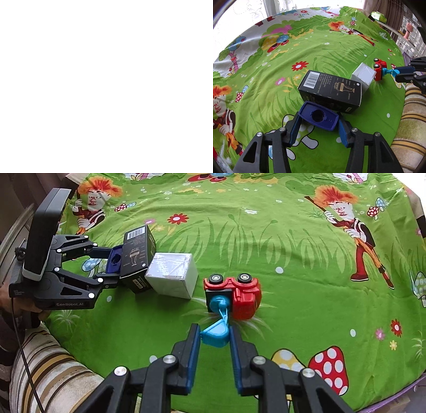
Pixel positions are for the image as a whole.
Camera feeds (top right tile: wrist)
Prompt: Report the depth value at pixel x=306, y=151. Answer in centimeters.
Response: 10 centimeters

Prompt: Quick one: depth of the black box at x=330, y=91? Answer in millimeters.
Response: 103 millimeters

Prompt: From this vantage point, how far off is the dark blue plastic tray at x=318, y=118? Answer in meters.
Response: 0.10 meters

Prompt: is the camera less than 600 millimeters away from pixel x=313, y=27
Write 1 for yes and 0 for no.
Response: 1

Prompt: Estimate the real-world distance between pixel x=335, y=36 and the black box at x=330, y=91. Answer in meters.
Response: 0.27 meters

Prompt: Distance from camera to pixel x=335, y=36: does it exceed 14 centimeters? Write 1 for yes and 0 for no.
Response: 1

